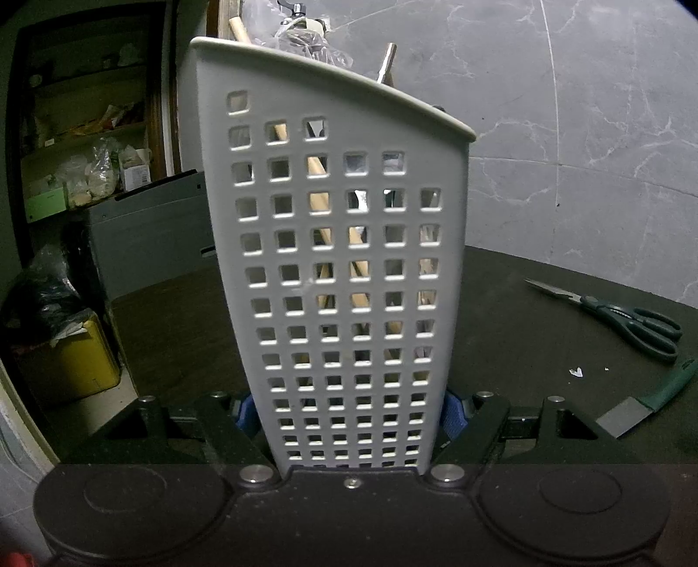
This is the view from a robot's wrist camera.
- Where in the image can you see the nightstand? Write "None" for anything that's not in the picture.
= None
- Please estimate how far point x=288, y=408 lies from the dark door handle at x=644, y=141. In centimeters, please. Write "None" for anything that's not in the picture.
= None
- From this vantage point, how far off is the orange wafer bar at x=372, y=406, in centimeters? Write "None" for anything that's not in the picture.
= None
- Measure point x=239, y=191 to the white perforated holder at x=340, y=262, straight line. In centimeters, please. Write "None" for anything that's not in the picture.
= 2.8
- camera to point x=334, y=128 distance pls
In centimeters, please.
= 6.3
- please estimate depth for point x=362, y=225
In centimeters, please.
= 7.2
